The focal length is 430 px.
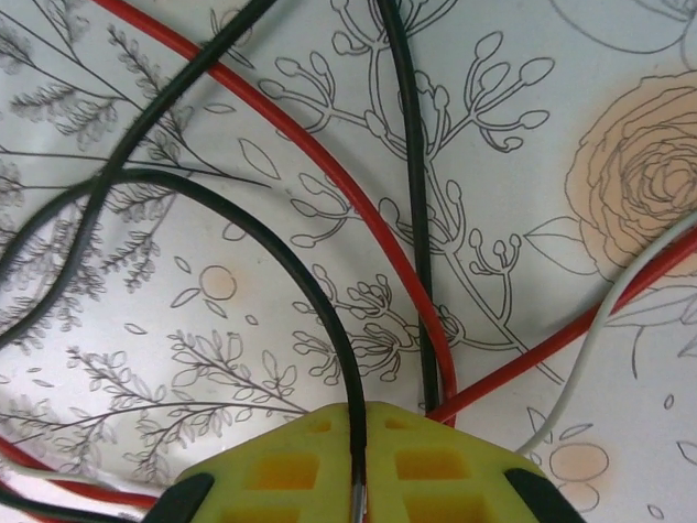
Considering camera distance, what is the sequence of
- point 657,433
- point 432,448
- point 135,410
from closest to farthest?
1. point 432,448
2. point 657,433
3. point 135,410

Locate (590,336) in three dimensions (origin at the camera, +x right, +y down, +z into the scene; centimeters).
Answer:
(5.1, 1.6, 8.9)

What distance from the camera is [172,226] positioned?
100 millimetres

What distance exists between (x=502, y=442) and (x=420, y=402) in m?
0.022

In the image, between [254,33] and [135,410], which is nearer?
[254,33]

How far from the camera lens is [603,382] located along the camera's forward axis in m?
0.092

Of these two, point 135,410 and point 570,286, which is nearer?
point 570,286

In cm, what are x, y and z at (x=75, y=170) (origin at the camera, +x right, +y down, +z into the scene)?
(-6.4, -2.1, 10.0)

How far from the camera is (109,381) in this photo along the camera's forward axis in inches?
4.59

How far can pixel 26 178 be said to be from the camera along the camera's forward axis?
0.337ft

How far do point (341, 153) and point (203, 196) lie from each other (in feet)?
0.104

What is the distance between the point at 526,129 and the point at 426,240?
0.093 feet

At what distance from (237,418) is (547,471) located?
0.255ft

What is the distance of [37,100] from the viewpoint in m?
0.096

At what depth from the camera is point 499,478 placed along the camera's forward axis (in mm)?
61

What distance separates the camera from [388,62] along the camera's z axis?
0.082 m

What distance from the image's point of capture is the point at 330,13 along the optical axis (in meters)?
0.081
